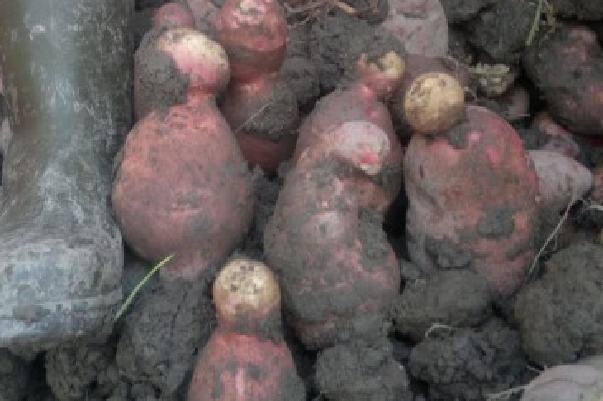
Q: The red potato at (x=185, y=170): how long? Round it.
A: 15 centimeters
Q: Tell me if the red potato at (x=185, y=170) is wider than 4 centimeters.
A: yep
